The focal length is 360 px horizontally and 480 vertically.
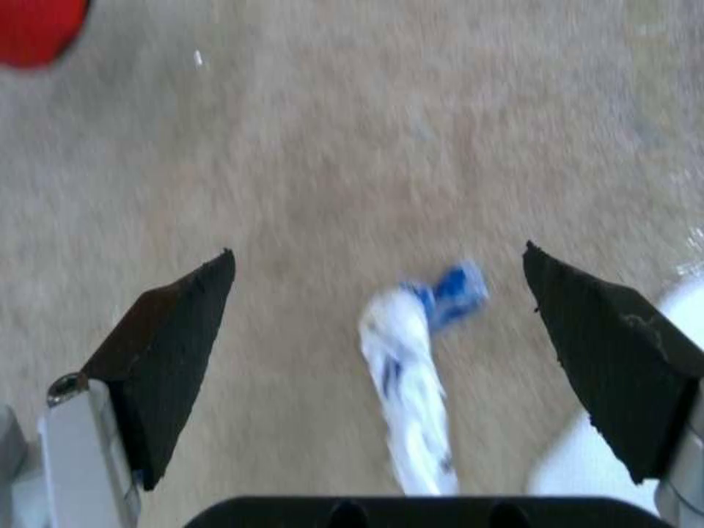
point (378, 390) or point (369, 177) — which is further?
point (369, 177)

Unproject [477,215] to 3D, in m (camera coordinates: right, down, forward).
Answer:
(0.133, -0.041, 0.380)

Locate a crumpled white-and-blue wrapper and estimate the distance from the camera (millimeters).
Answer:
[411,367], 294 millimeters

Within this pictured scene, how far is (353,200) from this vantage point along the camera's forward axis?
398 mm

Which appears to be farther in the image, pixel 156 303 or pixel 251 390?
pixel 251 390

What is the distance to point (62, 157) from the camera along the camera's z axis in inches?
17.48

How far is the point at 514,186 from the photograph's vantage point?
386mm

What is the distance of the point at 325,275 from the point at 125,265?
22.9 cm

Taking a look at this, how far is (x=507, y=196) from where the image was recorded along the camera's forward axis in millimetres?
383

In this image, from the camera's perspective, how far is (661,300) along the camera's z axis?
0.336 metres

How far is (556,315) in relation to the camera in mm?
108

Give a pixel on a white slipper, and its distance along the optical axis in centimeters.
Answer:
(587, 461), 30.8 centimeters

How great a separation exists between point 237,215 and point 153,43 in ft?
0.797

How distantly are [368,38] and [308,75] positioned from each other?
0.086 m

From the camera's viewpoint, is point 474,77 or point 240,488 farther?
point 474,77

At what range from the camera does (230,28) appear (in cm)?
47.8

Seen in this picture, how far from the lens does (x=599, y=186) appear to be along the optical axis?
1.236 ft

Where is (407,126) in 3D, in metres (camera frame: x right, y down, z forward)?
(0.064, -0.123, 0.417)

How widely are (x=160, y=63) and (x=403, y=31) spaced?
0.321 meters
